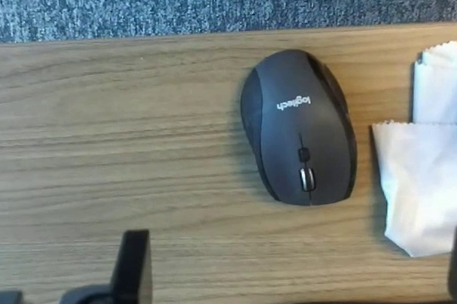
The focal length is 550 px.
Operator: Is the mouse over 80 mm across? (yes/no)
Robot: No.
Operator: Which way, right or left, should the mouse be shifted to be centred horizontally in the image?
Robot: Left.
